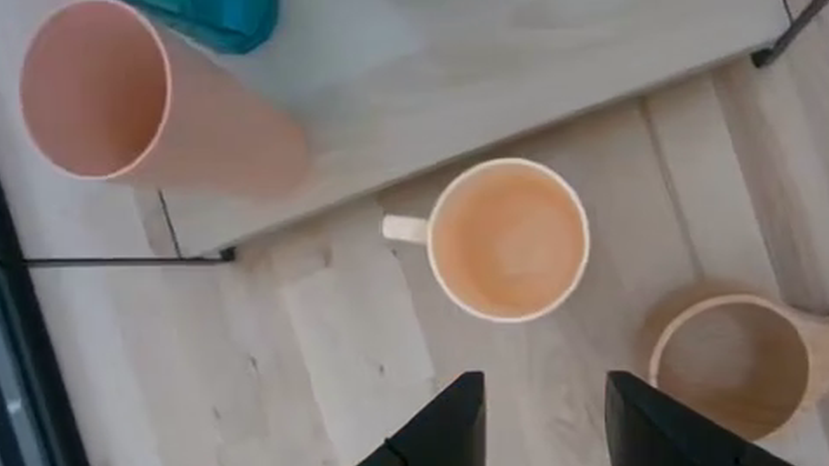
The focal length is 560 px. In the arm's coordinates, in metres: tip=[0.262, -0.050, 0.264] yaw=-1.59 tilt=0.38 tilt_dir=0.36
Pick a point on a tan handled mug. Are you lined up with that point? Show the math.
Tan handled mug: at (744, 357)
Where the gripper would land: (572, 334)
Error right in the picture ≈ 0.106 m
Error up in the picture ≈ -0.012 m
Picture right, in the arm's axes = (cos(yaw), sin(yaw)) = (cos(-1.59), sin(-1.59)) = (-0.019, -1.000)
Picture up, in the arm's axes = (-sin(yaw), cos(yaw)) = (1.000, -0.019)
Move = error right × picture right + error up × picture up = 0.106 × (-0.019, -1.000) + (-0.012) × (1.000, -0.019) = (-0.014, -0.106) m
New position = tip + move = (0.262, -0.050) + (-0.014, -0.106) = (0.248, -0.156) m
Distance to move = √((-0.014)² + (-0.106)²) = 0.107 m
Lined up (within 0.02 m)? 0.107 ≥ 0.02, so no
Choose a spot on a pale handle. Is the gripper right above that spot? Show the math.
Pale handle: at (405, 228)
Where the gripper would land: (572, 334)
Error right in the picture ≈ -0.091 m
Error up in the picture ≈ 0.062 m
Picture right, in the arm's axes = (cos(yaw), sin(yaw)) = (cos(-1.59), sin(-1.59)) = (-0.019, -1.000)
Picture up, in the arm's axes = (-sin(yaw), cos(yaw)) = (1.000, -0.019)
Move = error right × picture right + error up × picture up = -0.091 × (-0.019, -1.000) + 0.062 × (1.000, -0.019) = (0.064, 0.090) m
New position = tip + move = (0.262, -0.050) + (0.064, 0.090) = (0.326, 0.040) m
Distance to move = √(0.064² + 0.090²) = 0.110 m
Lined up (within 0.02 m)? 0.110 ≥ 0.02, so no
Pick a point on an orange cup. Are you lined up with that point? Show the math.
Orange cup: at (141, 115)
Where the gripper would land: (572, 334)
Error right in the picture ≈ -0.217 m
Error up in the picture ≈ 0.117 m
Picture right, in the arm's axes = (cos(yaw), sin(yaw)) = (cos(-1.59), sin(-1.59)) = (-0.019, -1.000)
Picture up, in the arm's axes = (-sin(yaw), cos(yaw)) = (1.000, -0.019)
Move = error right × picture right + error up × picture up = -0.217 × (-0.019, -1.000) + 0.117 × (1.000, -0.019) = (0.121, 0.215) m
New position = tip + move = (0.262, -0.050) + (0.121, 0.215) = (0.383, 0.165) m
Distance to move = √(0.121² + 0.215²) = 0.247 m
Lined up (within 0.02 m)? 0.247 ≥ 0.02, so no
